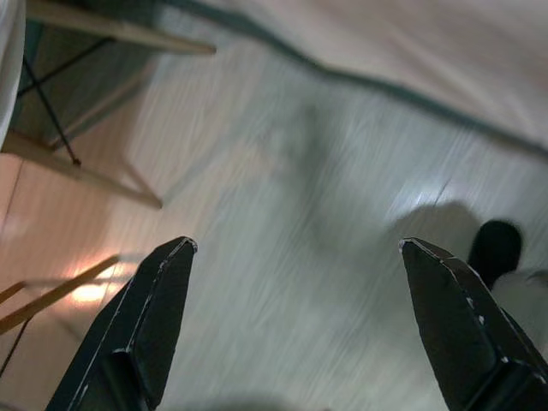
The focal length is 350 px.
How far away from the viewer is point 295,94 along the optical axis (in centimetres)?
64.0

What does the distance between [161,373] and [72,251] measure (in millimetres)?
873

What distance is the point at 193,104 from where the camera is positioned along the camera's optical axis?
0.701 meters

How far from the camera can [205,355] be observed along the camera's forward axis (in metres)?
0.735

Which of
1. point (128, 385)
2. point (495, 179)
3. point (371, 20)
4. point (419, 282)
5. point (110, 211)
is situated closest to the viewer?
point (128, 385)

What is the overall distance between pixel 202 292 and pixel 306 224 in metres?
0.267

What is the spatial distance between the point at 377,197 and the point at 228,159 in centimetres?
29.1

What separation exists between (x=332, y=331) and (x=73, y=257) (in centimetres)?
61.9

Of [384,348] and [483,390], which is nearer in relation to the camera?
[483,390]

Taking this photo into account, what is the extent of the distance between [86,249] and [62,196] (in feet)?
0.462

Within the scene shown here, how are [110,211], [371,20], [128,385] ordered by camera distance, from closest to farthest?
[128,385] < [371,20] < [110,211]

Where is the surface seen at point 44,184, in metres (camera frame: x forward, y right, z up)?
(0.840, -0.561, 0.049)

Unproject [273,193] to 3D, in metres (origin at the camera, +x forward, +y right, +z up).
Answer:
(0.665, -0.005, 0.020)

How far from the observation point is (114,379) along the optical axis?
0.067 metres

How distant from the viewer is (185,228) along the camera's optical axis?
72.8cm

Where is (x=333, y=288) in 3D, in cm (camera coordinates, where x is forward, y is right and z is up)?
(64.3, 10.5, -15.5)

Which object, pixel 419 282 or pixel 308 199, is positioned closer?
pixel 419 282

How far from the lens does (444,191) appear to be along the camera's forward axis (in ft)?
1.904

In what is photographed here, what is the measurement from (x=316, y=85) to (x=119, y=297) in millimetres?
607

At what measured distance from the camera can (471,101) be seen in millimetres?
316

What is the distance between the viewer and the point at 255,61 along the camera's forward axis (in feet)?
2.158

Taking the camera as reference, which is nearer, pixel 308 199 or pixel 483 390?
pixel 483 390

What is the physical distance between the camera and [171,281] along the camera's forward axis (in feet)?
0.289
